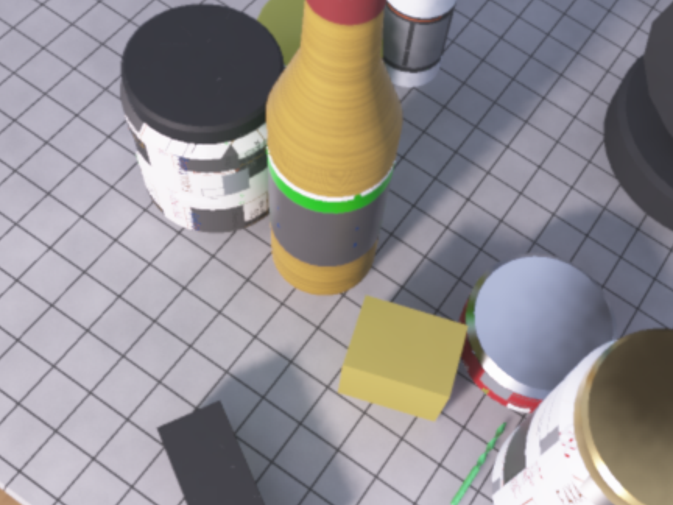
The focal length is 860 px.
Estimate how far the block @ column 402, row 359 lies from the spot at column 380, row 390 in the physical scene. (in cm) Digits only. 2.5
How far away does the spot at column 502, row 276 sit from the point where this was shot? (in cm) Digits only. 46.3
dist the spot at column 373, row 365 to the spot at column 617, row 501? (in cm) Digits only. 14.9
Measure the straight-line distance from the spot at column 502, row 276 to the spot at column 650, row 42. (in cm) Digits only. 15.4
For this photo, is the spot at column 380, row 390 or the spot at column 617, row 501 closer to the camera? spot at column 617, row 501
